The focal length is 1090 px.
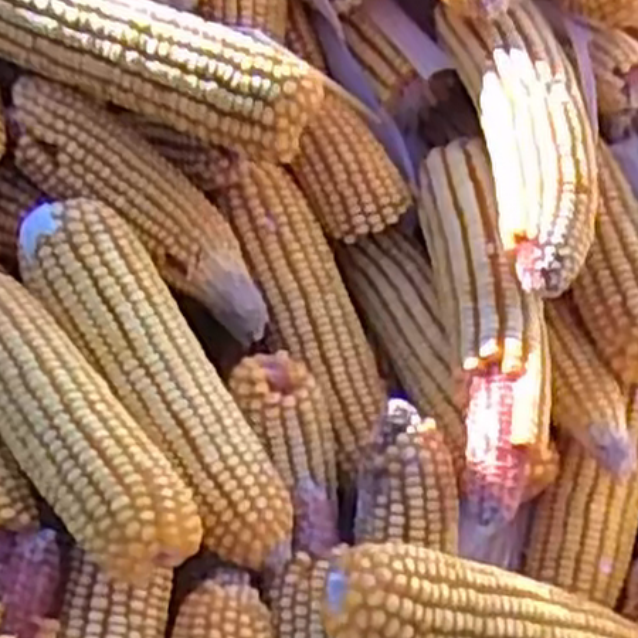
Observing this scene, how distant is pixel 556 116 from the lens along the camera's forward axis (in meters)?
0.55

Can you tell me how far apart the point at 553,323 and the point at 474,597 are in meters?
0.17

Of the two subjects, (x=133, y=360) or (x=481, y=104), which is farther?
(x=481, y=104)

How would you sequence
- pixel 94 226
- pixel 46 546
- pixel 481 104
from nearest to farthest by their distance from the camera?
1. pixel 46 546
2. pixel 94 226
3. pixel 481 104

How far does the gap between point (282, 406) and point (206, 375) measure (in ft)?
0.14

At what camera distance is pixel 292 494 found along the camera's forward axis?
52.0 cm

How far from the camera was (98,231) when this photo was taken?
0.51 meters

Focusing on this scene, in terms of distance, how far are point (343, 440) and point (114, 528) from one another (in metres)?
0.16

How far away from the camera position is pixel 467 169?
0.59 m

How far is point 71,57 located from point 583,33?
27.4 cm

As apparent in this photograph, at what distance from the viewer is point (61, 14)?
1.734 feet

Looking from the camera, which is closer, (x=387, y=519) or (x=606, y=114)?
(x=387, y=519)

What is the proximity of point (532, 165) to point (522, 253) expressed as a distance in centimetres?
4.6

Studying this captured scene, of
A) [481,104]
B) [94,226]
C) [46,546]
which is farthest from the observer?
[481,104]

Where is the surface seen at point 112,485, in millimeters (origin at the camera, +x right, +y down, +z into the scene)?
(-84, 68, 441)

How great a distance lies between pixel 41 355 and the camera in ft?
1.55

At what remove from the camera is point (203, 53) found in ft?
1.71

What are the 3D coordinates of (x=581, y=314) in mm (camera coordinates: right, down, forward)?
(136, -2, 569)

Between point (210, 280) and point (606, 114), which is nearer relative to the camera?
point (210, 280)

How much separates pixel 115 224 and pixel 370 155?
156 millimetres

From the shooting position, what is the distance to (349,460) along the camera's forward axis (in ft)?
1.86

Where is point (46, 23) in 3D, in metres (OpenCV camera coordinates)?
(-0.132, -0.142, 0.530)

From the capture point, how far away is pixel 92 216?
51.8cm
